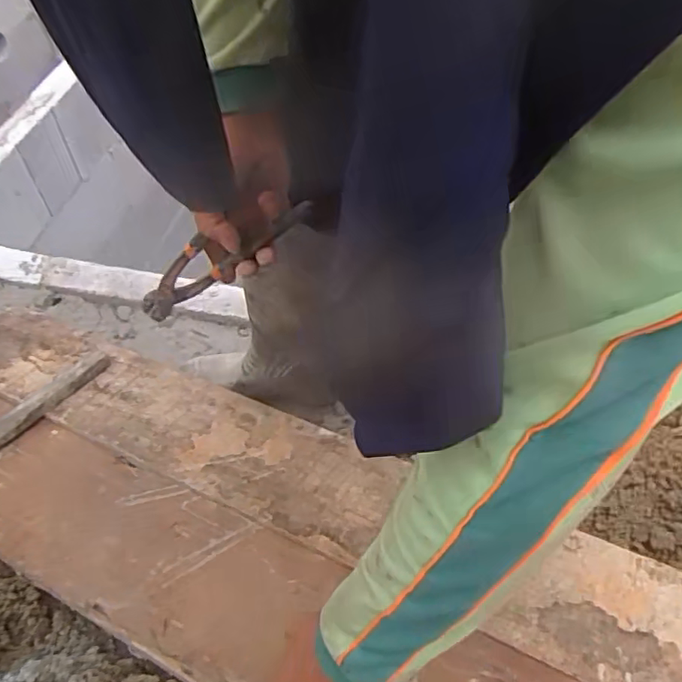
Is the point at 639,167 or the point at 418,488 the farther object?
the point at 418,488

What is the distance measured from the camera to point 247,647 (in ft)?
1.804

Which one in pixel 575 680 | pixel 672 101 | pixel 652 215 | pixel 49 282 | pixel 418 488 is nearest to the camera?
pixel 672 101

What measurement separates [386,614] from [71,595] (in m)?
0.453

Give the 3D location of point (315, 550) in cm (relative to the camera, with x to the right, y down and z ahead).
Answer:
(-3.0, 25.2, 65.8)

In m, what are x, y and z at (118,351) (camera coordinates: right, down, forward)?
(-0.361, 0.027, 0.959)

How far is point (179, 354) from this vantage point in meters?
1.052

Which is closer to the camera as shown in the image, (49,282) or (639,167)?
(639,167)

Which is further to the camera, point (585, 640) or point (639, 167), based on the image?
point (585, 640)

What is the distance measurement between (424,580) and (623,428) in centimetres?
13.2

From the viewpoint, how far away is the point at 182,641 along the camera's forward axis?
0.564 meters

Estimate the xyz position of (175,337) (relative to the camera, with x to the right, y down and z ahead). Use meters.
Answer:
(-0.298, 0.007, 1.071)

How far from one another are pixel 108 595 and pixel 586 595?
1.734 ft

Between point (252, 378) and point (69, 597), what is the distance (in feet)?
1.385

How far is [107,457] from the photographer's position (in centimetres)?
81.4

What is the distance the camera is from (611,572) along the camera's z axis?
616 mm

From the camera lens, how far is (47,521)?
727mm

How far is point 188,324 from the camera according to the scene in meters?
1.094

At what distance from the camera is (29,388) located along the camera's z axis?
948 millimetres

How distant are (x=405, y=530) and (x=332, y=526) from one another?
40.8 centimetres

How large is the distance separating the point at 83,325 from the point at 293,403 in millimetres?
428

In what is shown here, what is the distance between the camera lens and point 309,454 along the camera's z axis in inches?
30.91

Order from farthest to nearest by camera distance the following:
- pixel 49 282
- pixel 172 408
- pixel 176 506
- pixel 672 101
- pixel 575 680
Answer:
pixel 49 282, pixel 172 408, pixel 176 506, pixel 575 680, pixel 672 101
